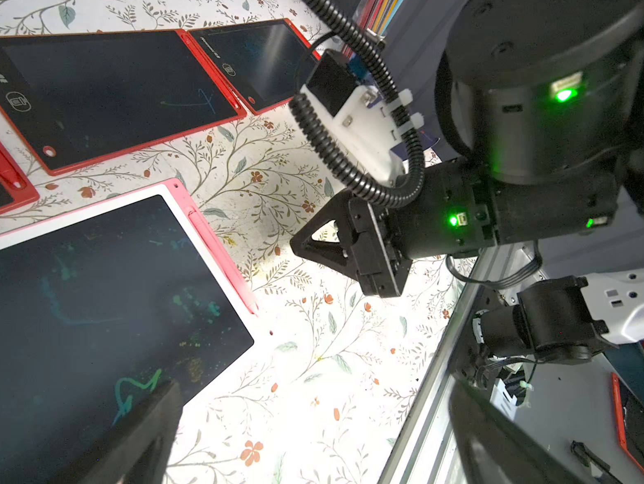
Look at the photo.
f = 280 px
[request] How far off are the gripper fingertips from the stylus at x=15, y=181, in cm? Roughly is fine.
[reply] 28 cm
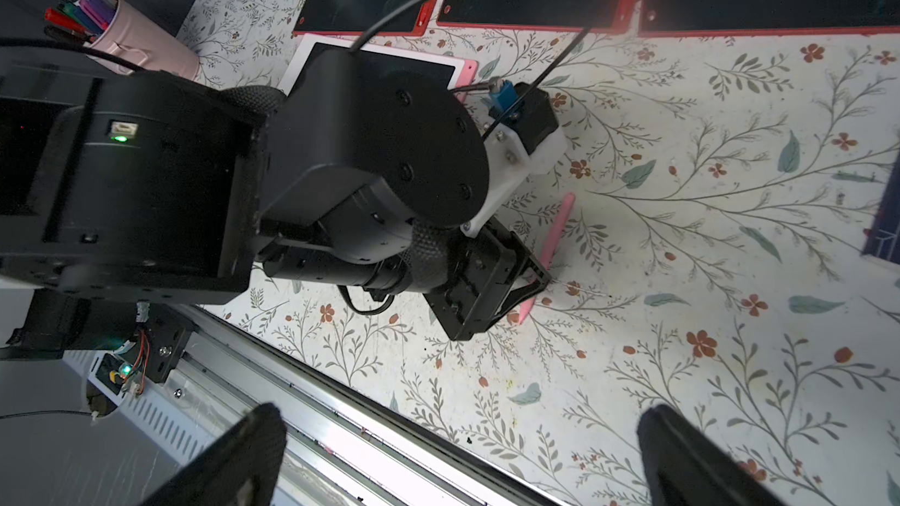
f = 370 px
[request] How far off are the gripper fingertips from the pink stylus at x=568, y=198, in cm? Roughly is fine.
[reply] 27 cm
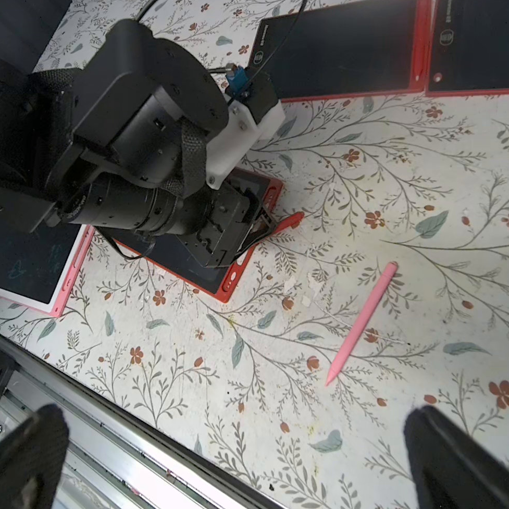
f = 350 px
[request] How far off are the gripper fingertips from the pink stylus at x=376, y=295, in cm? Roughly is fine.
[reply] 26 cm
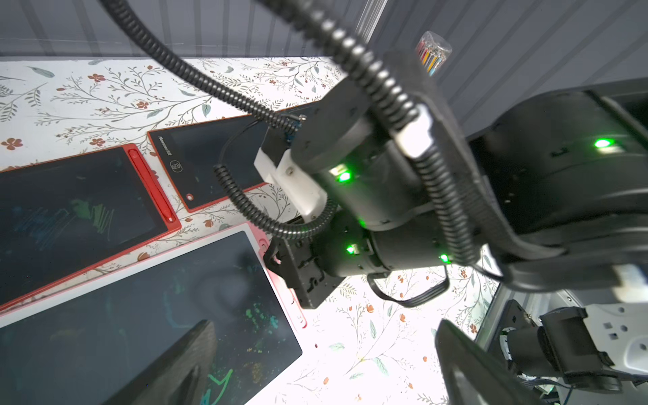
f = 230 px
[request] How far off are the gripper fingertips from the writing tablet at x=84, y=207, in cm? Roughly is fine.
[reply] 32 cm
